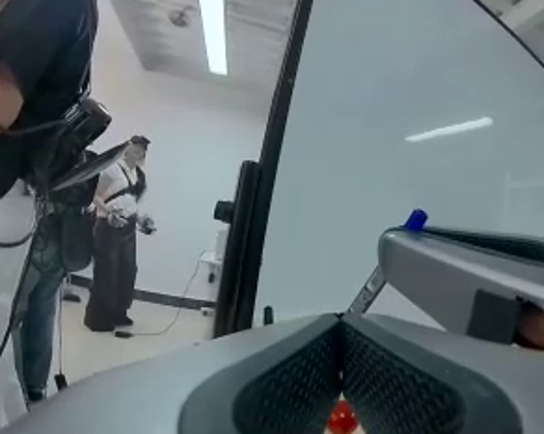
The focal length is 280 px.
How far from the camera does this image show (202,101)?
131.09 inches

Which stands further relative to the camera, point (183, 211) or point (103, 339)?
point (183, 211)

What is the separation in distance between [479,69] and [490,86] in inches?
1.89

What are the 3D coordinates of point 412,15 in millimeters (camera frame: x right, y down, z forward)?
(242, -367, 388)

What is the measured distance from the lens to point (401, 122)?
376mm

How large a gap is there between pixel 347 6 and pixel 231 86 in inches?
133.59

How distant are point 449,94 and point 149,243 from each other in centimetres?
334.1

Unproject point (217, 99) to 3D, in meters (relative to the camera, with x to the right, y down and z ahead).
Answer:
(-0.724, -1.446, 3.367)

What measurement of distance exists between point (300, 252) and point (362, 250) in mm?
87

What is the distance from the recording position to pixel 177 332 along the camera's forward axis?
8.805 ft

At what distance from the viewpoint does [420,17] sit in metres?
0.393

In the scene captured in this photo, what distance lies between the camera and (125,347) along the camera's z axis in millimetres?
2292

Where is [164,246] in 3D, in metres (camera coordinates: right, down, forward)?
(-1.235, 0.351, 3.264)

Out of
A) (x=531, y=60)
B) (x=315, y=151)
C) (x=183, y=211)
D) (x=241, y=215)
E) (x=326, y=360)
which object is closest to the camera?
(x=326, y=360)

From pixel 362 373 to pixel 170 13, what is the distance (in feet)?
8.282

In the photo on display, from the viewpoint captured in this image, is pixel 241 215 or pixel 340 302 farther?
pixel 340 302

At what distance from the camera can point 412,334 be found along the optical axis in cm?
8.4

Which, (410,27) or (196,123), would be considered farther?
(196,123)

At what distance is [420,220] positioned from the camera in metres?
0.122

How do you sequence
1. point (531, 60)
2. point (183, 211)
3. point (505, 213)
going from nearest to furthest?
point (505, 213) → point (531, 60) → point (183, 211)

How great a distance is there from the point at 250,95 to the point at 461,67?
3347 mm

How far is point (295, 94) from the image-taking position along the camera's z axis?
1.074 feet

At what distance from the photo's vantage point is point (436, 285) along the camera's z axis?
0.310ft
